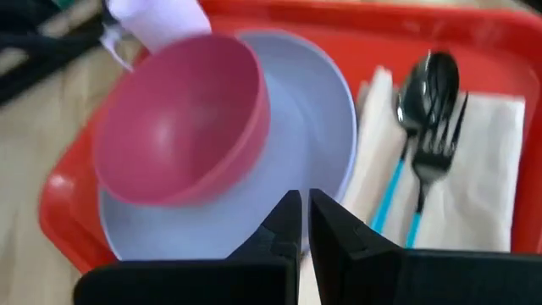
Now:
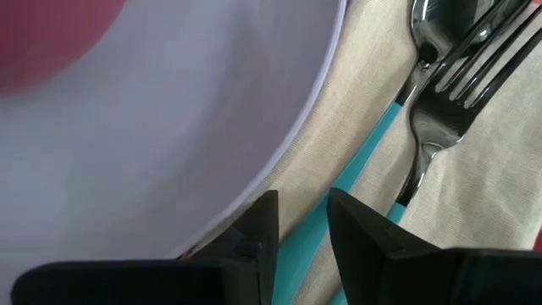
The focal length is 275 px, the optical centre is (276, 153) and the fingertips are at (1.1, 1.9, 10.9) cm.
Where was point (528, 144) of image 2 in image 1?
[490, 166]
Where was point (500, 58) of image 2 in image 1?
[450, 127]
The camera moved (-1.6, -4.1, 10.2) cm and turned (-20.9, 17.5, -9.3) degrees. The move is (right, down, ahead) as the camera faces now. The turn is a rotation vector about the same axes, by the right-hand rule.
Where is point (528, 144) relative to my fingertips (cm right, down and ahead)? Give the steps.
In image 1: (490, 166)
Lens distortion: small
Corrected for the turn = (490, 166) rotated by (20.9, -17.5, 9.3) degrees = (385, 93)
Shift in x = 385 - 528 = -143 px
Pixels from centre = 385 - 276 = 109 px
Depth = (focal length * move right - pixels from centre * move ahead) / shift = (275 * (-1.6) - 109 * 10.2) / (-143) = (-440 - 1111.8) / (-143) = -1551.8 / (-143) = 10.9 cm
Right of the camera = (x - centre x) * depth / focal length = (528 - 276) * 10.9 / 275 = 10.0 cm
Down from the camera = (y - centre y) * depth / focal length = (144 - 153) * 10.9 / 275 = -0.4 cm
Offset = (right, down, depth) - fingertips = (10.0, -0.4, 10.9) - (1.1, 1.9, 10.9) = (8.9, -2.3, 0.0) cm
Between the fingers? no
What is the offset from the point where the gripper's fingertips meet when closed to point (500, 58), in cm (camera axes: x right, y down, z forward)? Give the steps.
In image 1: (450, 127)
Lens distortion: small
Corrected for the turn = (450, 127) rotated by (20.9, -17.5, 9.3) degrees = (367, 50)
Shift in x = 367 - 500 = -133 px
Pixels from centre = 367 - 276 = 91 px
Depth = (focal length * move right - pixels from centre * move ahead) / shift = (275 * (-1.6) - 91 * 10.2) / (-133) = (-440 - 928.2) / (-133) = -1368.2 / (-133) = 10.3 cm
Right of the camera = (x - centre x) * depth / focal length = (500 - 276) * 10.3 / 275 = 8.4 cm
Down from the camera = (y - centre y) * depth / focal length = (58 - 153) * 10.3 / 275 = -3.6 cm
Offset = (right, down, depth) - fingertips = (8.4, -3.6, 10.3) - (1.1, 1.9, 10.9) = (7.3, -5.5, -0.6) cm
Between the fingers? no
